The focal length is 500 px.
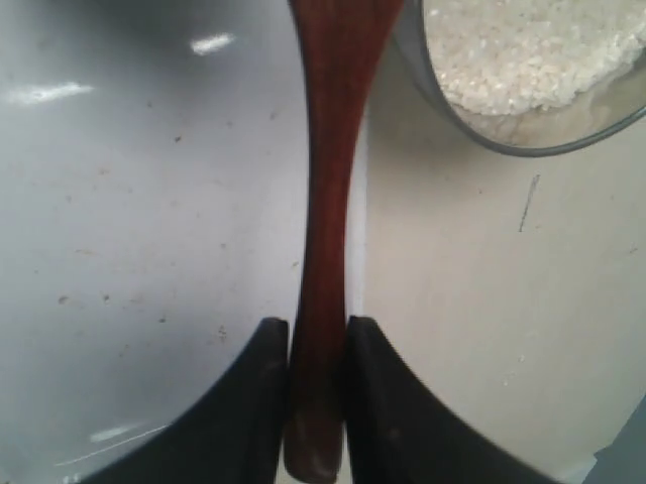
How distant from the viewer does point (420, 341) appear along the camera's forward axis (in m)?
0.34

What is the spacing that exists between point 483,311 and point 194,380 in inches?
7.97

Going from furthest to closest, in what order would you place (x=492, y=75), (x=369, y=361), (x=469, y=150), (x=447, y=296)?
(x=447, y=296), (x=469, y=150), (x=492, y=75), (x=369, y=361)

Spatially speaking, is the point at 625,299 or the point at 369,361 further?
the point at 625,299

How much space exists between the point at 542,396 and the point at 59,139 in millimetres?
491

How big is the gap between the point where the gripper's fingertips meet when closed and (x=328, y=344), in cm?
1.9

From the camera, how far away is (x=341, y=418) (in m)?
0.11

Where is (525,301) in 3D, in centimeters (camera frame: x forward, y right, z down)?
(36.7, 14.9, 6.0)

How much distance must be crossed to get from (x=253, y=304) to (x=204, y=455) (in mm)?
186

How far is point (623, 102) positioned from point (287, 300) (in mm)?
171

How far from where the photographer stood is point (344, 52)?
8.8 cm

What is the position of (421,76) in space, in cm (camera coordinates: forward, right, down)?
(14.2, 2.8, -4.1)

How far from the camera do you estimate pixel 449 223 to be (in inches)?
10.99

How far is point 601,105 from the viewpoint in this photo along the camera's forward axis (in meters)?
0.18

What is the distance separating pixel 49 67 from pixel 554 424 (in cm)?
59.7

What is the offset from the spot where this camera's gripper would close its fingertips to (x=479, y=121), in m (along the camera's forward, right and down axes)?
(0.050, 0.055, -0.066)

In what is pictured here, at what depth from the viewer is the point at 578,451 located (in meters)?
0.66

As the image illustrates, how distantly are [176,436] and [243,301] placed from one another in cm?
17.8

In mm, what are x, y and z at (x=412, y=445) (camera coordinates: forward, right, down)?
(68, 12, 31)

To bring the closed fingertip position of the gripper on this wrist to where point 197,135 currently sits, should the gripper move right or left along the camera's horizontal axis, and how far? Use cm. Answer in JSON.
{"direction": "left", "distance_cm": 4.6}

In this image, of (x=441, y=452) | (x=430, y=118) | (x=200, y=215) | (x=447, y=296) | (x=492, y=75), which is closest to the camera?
(x=441, y=452)

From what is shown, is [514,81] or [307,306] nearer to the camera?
[307,306]

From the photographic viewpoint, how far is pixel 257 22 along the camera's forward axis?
0.17 meters

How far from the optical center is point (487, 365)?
15.91 inches

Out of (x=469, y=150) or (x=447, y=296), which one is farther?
(x=447, y=296)

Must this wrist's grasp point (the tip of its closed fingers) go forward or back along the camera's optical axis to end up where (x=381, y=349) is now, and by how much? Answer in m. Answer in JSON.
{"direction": "back", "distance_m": 0.021}

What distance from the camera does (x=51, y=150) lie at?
16.9 cm
